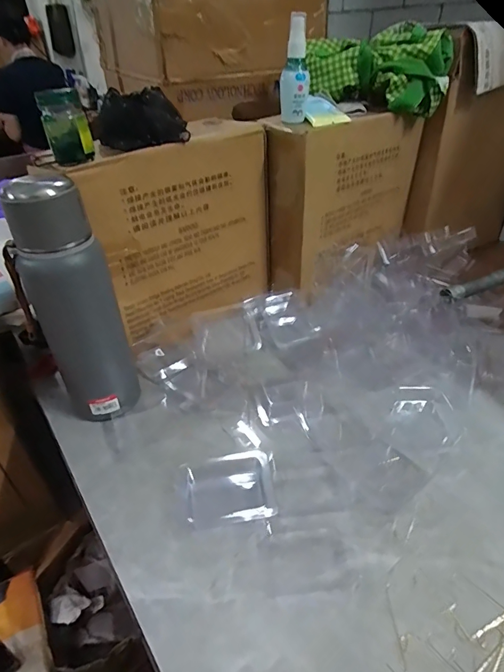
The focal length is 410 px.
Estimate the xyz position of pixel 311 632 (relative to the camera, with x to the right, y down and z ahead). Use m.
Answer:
(0.046, 0.230, 0.315)

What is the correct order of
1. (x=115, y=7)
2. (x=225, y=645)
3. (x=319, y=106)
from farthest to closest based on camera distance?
1. (x=115, y=7)
2. (x=319, y=106)
3. (x=225, y=645)

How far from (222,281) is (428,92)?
0.408 metres

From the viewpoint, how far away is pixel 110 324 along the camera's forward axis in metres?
0.461

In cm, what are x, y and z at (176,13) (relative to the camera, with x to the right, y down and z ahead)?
(-11.3, -48.2, 60.6)

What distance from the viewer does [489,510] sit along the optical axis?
1.280ft

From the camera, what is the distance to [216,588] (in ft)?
1.135

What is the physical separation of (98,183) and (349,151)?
35.3cm

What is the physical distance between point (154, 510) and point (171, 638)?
0.372ft

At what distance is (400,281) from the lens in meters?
0.647

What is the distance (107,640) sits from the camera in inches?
23.34

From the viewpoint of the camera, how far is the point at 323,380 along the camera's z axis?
52.0 cm

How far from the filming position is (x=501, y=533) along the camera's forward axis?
37.3cm

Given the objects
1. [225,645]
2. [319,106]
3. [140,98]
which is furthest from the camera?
[319,106]

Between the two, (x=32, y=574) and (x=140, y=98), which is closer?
(x=140, y=98)

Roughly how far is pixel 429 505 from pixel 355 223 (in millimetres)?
448

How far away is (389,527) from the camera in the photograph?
0.381 metres

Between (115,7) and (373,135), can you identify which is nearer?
(373,135)

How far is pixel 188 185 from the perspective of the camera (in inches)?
20.42

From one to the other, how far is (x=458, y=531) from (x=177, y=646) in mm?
263

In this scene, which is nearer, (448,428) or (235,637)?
(235,637)

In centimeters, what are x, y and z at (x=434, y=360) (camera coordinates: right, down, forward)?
(24.2, 3.3, 53.8)

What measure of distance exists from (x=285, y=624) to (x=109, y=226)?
0.435 metres
